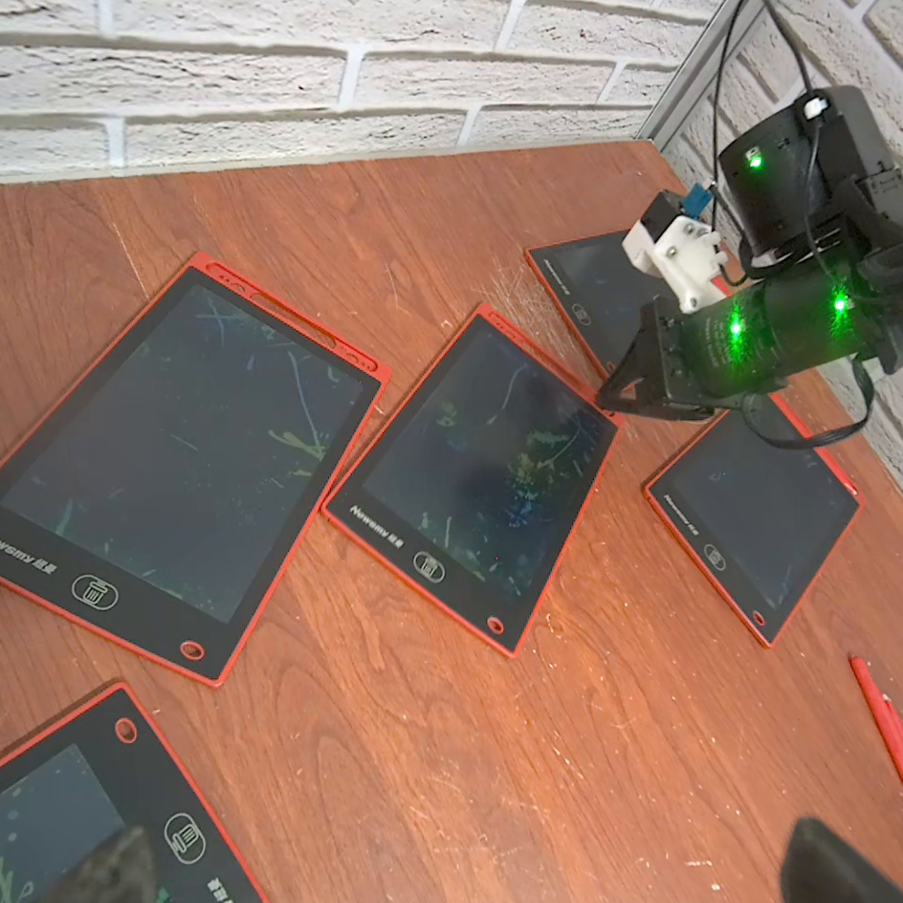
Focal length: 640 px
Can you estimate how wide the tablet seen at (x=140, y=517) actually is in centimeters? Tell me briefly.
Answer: I'd put it at 14.2 centimeters.
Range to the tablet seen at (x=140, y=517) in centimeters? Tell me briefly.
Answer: 33.4 centimeters from the camera.
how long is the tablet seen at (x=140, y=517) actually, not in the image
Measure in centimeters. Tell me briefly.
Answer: 21.9 centimeters or so.
